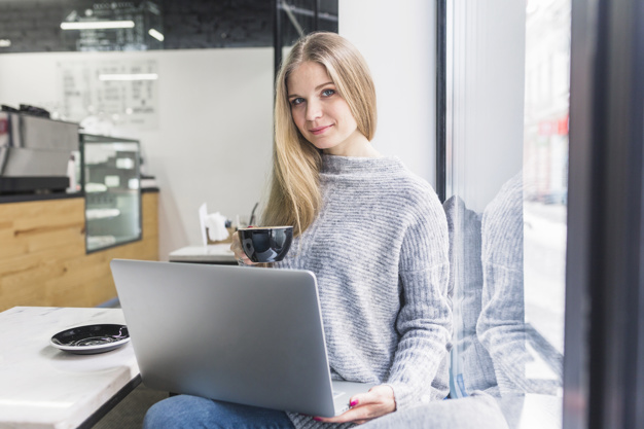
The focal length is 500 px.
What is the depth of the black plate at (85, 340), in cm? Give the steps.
Endpoints: (51, 343), (129, 335)
True span: about 15.9 cm
Span in pixels = sqrt((129 - 51)^2 + (343 - 335)^2) = 78 px
Depth = focal length * true span / span in pixels = 500 * 15.9 / 78 = 101.9 cm
